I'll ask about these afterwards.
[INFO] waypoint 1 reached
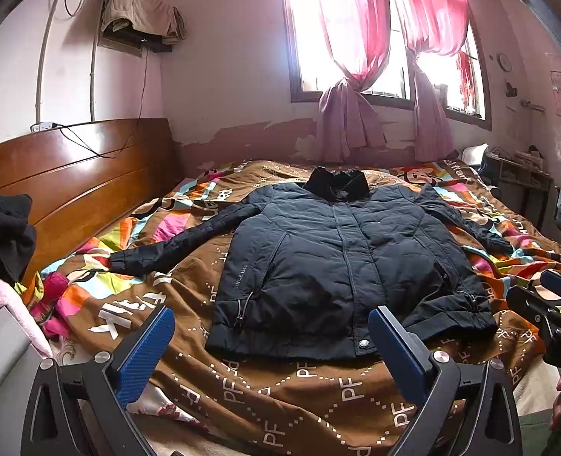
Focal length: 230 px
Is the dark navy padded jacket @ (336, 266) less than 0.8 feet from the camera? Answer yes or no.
No
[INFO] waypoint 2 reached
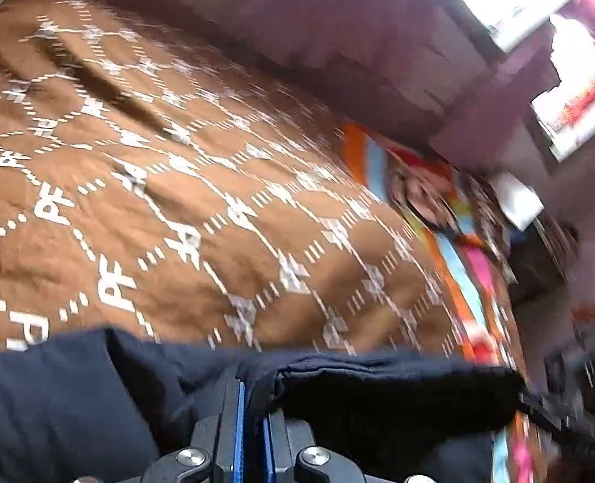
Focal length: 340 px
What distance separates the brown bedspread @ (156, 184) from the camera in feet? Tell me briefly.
Roughly 0.9 feet.
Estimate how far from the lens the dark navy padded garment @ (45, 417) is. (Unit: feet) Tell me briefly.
Close to 0.3 feet.
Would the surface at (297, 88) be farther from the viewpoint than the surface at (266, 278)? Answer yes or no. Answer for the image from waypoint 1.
Yes
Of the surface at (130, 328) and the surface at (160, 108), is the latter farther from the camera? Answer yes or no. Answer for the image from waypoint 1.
Yes
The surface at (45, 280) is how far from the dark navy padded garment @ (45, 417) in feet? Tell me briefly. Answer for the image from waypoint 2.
About 0.3 feet, straight-line.
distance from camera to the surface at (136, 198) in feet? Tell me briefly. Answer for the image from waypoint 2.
The surface at (136, 198) sits about 0.8 feet away.
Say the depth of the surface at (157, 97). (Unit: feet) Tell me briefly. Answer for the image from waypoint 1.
It's about 4.3 feet away.
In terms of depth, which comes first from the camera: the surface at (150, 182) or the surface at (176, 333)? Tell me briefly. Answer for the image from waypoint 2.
I'd say the surface at (176, 333).
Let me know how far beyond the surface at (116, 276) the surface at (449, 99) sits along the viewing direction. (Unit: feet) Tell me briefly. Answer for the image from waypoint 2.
It's 2.6 feet deeper.
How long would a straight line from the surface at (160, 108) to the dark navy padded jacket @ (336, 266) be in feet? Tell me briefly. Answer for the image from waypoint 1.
Roughly 5.5 feet.
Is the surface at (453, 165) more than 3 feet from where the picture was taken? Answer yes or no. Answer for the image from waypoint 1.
Yes
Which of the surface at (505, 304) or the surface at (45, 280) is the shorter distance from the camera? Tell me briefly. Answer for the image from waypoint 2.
The surface at (45, 280) is closer.
